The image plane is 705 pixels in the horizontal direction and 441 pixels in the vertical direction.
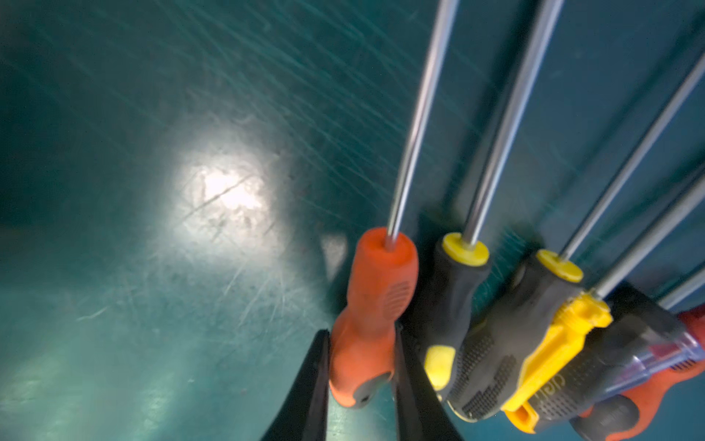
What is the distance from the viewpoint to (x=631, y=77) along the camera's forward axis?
68 millimetres

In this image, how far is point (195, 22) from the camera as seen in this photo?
2.09 inches

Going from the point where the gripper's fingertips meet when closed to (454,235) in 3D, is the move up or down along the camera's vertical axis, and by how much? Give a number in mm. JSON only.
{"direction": "up", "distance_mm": 45}

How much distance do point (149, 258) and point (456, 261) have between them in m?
0.10

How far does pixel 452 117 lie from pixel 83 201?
107mm

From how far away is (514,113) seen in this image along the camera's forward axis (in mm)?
65

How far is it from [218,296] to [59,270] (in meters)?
0.05

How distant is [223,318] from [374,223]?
2.78 inches

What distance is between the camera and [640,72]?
0.07m

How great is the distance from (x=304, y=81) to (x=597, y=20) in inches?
2.89

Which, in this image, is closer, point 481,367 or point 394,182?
point 394,182

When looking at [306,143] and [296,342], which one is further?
[296,342]

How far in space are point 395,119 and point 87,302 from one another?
121 mm

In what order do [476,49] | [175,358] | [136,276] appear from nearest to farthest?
[476,49] → [136,276] → [175,358]

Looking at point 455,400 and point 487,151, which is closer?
point 487,151

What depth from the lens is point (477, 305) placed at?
0.365 feet

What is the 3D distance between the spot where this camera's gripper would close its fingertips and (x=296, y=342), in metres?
0.03

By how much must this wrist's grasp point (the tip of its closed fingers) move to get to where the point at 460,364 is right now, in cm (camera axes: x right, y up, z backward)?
(4.2, -0.9, -1.2)

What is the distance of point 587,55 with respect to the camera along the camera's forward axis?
0.06m

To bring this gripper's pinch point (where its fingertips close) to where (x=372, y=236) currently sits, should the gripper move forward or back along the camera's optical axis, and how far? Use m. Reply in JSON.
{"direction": "back", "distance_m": 0.021}

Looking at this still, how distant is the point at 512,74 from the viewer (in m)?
0.07

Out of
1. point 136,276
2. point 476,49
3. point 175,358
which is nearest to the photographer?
point 476,49

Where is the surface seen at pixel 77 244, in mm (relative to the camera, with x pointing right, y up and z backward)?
(-85, -9, -76)

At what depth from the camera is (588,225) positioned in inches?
3.42

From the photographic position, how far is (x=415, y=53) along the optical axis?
0.06 meters

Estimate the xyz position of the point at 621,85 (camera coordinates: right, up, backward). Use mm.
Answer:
(76, 34, -69)

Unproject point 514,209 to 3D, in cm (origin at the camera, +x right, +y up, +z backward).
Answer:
(5.8, 0.2, -8.7)
